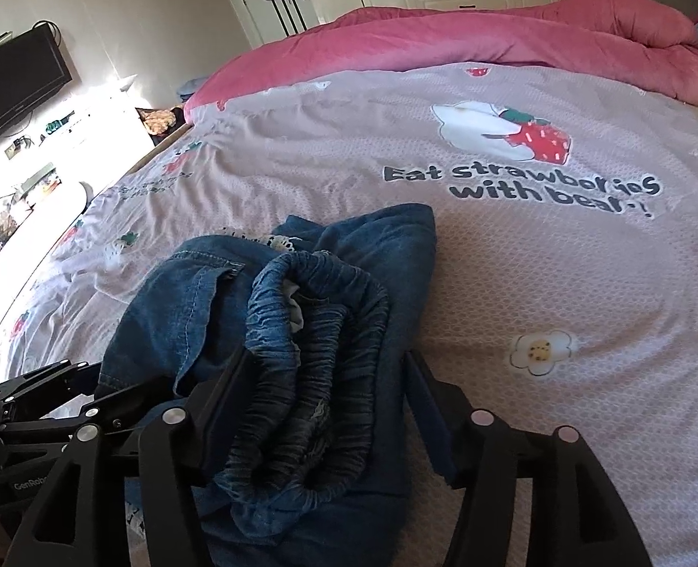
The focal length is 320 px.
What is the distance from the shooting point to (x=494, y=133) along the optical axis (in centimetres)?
26.4

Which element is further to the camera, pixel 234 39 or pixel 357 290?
pixel 234 39

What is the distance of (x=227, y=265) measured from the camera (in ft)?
0.515

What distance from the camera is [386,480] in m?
0.098

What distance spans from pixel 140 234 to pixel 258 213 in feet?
0.650

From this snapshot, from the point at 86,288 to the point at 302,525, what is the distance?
396 millimetres

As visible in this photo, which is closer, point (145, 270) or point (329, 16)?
point (145, 270)

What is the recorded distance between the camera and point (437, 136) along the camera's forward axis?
286 mm

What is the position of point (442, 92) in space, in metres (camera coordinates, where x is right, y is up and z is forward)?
(0.133, 0.262, 0.360)

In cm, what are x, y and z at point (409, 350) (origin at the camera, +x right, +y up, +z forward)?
(2.5, -2.7, 12.5)

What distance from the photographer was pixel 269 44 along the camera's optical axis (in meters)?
0.745

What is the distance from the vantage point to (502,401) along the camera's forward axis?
118 millimetres

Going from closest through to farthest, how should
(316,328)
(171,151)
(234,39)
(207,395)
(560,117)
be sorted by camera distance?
(207,395) < (316,328) < (560,117) < (171,151) < (234,39)

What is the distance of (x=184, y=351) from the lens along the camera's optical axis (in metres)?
0.134

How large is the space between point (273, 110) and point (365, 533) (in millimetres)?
600

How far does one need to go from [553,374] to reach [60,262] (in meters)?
0.674

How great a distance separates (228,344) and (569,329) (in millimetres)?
164

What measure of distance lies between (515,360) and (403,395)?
0.058 m

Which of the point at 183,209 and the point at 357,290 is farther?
the point at 183,209

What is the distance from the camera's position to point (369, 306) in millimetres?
131

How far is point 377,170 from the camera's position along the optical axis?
0.274 meters

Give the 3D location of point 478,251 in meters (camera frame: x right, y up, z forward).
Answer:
(0.080, 0.020, 0.181)

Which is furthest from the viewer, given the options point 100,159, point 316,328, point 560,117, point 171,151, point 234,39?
point 234,39
